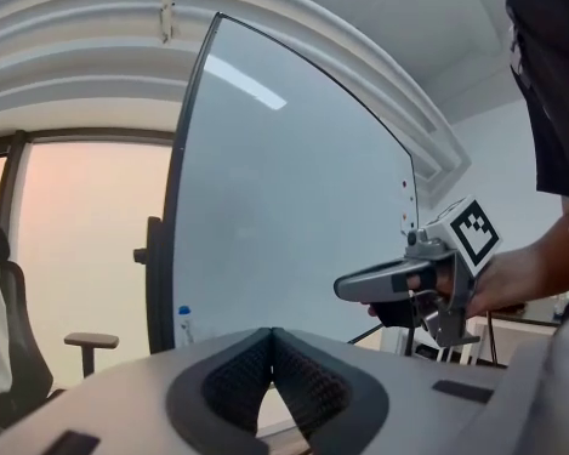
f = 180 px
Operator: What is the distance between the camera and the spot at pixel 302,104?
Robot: 452 mm
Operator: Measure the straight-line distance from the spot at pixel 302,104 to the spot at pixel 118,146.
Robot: 1062 mm
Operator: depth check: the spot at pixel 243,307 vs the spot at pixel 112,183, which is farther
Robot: The spot at pixel 112,183
